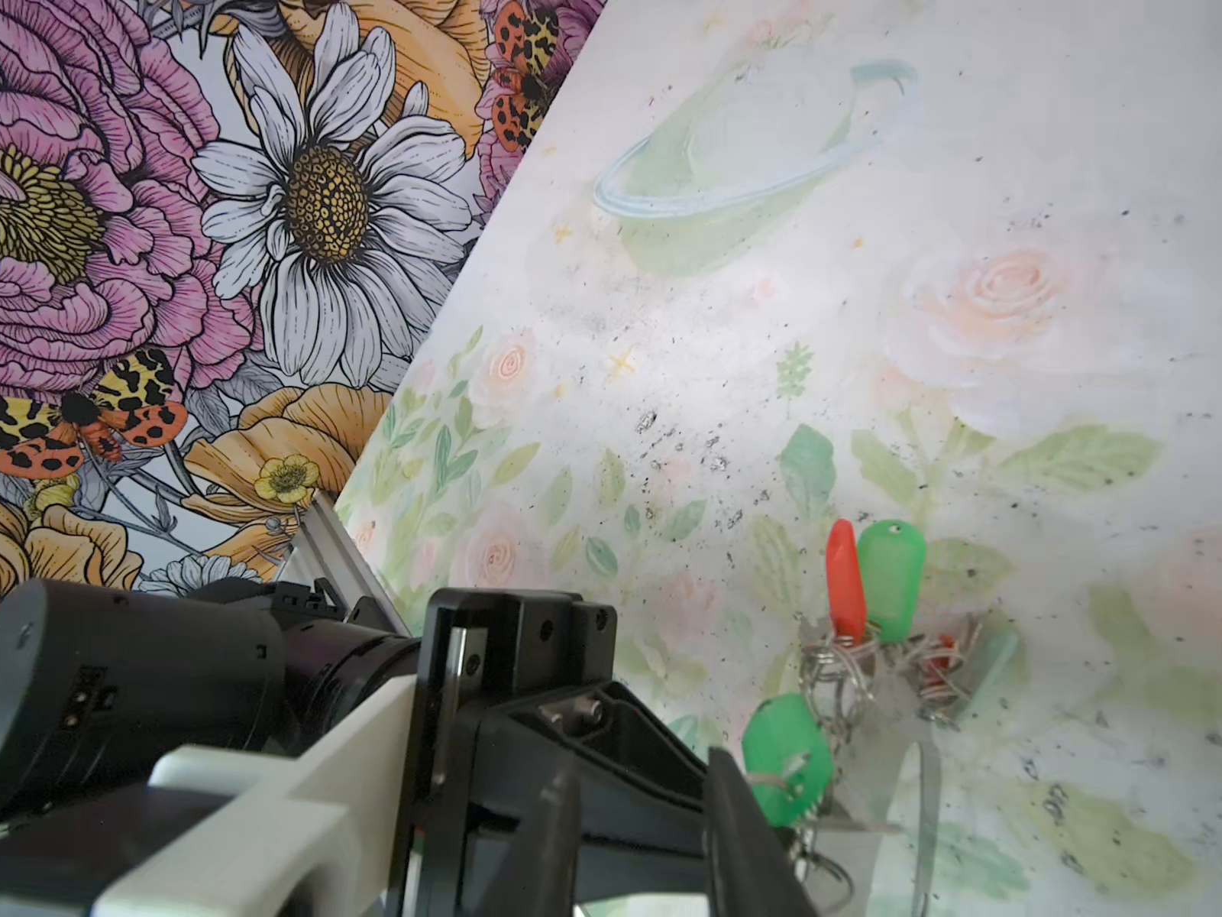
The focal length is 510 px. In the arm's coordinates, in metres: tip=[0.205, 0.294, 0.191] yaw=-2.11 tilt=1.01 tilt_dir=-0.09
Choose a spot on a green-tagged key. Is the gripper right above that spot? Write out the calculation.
Green-tagged key: pixel (804, 775)
Spot straight below the gripper: (863, 741)
Gap right in the image ≈ 0.017 m, after correcting for the viewing angle (in raw pixels, the point is left of the landing spot)
Gap up in the image ≈ -0.003 m
Image right, in the arm's axes = (cos(yaw), sin(yaw)) = (cos(-2.11), sin(-2.11)) = (-0.513, -0.858)
Image up, in the arm's axes = (-sin(yaw), cos(yaw)) = (0.858, -0.513)
Move = gap right * image right + gap up * image up = 0.017 * (-0.513, -0.858) + (-0.003) * (0.858, -0.513) = (-0.011, -0.013) m
Target = tip + move = (0.205, 0.294) + (-0.011, -0.013) = (0.194, 0.281) m
Length of the move = sqrt((-0.011)^2 + (-0.013)^2) = 0.017 m
Lined up (within 0.02 m)? 0.017 < 0.02, so yes
